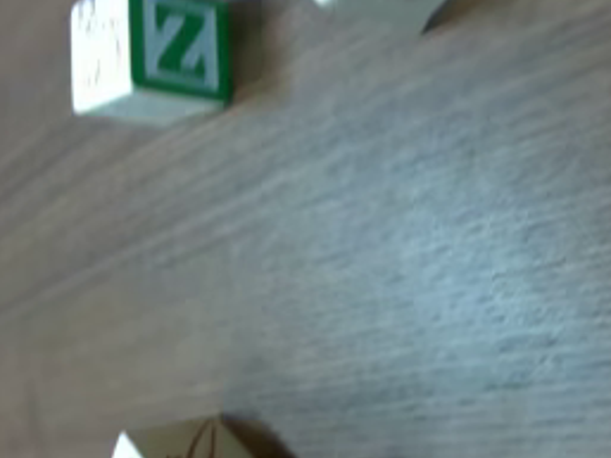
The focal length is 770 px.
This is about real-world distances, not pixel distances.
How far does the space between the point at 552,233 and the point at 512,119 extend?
0.024m

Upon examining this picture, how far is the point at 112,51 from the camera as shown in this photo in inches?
7.97

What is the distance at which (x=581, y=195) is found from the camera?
13.7cm

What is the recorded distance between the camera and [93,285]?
0.894 feet

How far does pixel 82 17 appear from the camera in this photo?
215 millimetres

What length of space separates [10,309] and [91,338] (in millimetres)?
67

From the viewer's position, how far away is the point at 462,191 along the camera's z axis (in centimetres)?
15.8

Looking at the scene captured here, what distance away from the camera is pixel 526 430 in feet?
0.476

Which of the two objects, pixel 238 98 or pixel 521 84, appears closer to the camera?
pixel 521 84

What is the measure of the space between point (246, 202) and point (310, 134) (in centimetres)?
3.0

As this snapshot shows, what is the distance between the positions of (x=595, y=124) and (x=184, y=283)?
5.32 inches

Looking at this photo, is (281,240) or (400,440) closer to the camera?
(400,440)

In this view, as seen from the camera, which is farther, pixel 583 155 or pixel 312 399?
pixel 312 399

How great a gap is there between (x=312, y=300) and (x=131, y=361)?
8.8 cm

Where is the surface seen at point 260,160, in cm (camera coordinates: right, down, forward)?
(-1.1, -1.8, 20.7)

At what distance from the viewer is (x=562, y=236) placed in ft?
0.460

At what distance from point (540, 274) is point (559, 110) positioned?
31 mm

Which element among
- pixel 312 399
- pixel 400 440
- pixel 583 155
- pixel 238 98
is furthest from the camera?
pixel 238 98

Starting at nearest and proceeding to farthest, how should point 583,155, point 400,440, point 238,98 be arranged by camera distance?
1. point 583,155
2. point 400,440
3. point 238,98

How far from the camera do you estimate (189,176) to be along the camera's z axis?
0.231 metres

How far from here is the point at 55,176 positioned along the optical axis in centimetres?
29.5

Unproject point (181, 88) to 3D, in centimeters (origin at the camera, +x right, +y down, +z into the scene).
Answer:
(-3.1, -3.6, 20.6)

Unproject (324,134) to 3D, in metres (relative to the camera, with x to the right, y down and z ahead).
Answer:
(0.005, -0.023, 0.189)
